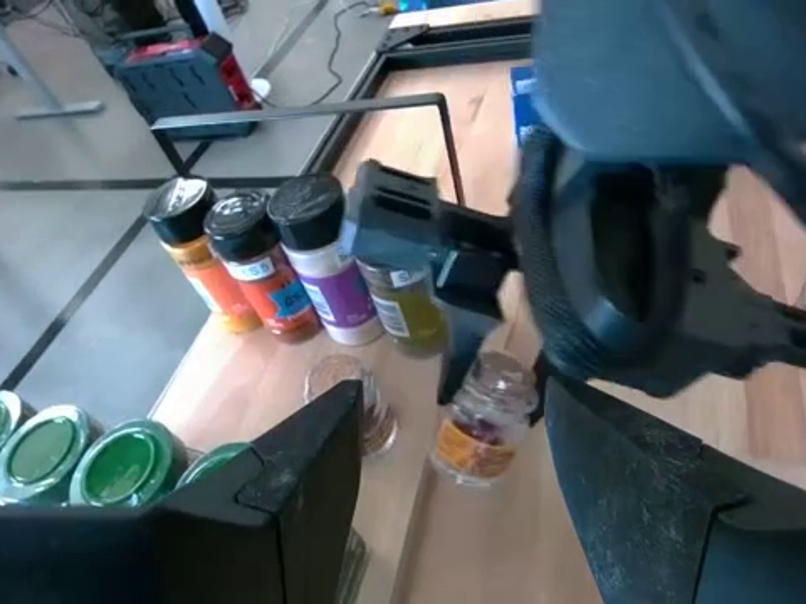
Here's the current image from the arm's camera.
Tell me how far the end effector's fingertips are from the spice jar at pixel (484, 428). (Unit: inches) A rough figure will do. Answer in a sentence.
=> I estimate 6 in.
